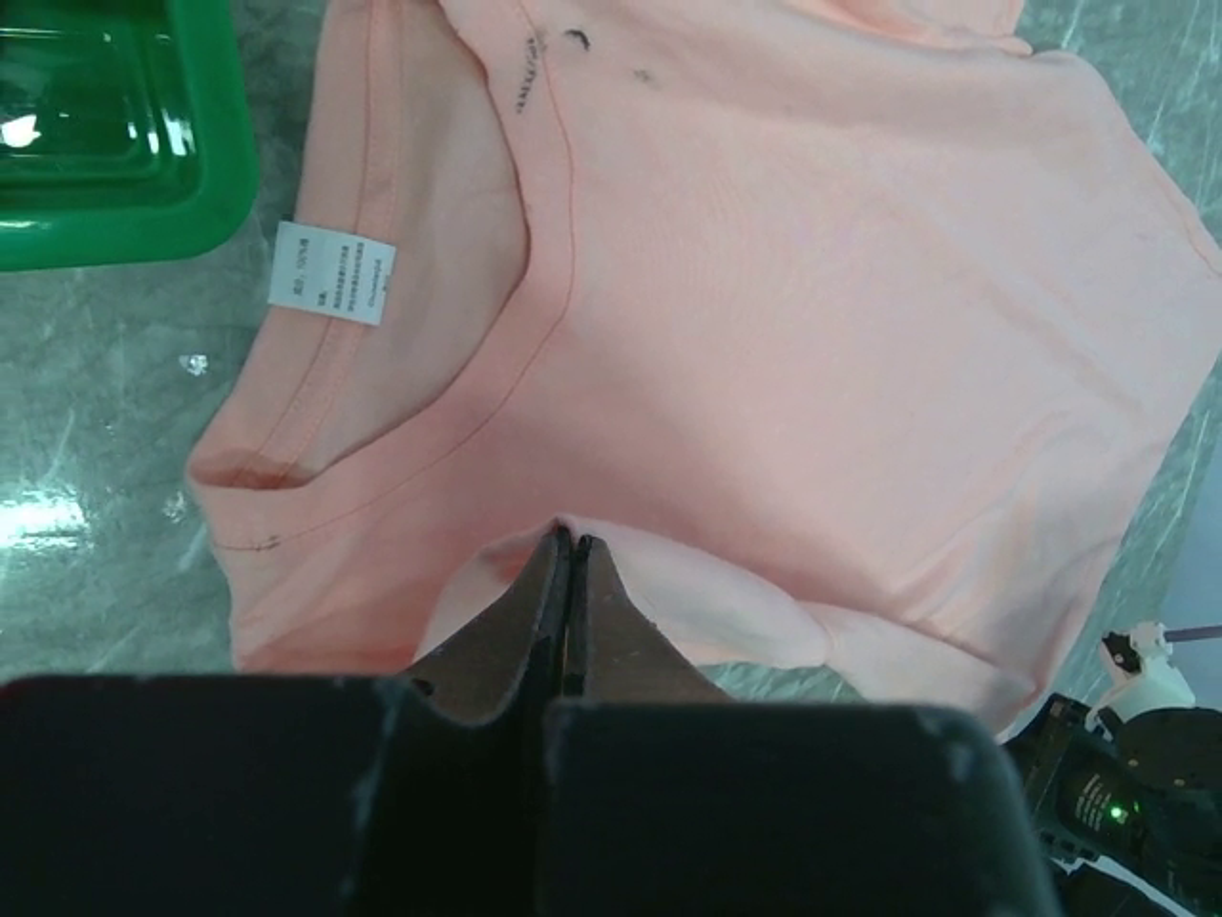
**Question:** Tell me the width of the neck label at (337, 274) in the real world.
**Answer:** I'd estimate 3.4 cm.

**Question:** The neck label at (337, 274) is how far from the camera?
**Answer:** Close to 23.1 cm.

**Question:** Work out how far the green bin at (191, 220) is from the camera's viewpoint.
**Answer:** Its depth is about 15.4 cm.

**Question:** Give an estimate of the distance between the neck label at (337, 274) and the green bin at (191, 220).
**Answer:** I'd say 7.7 cm.

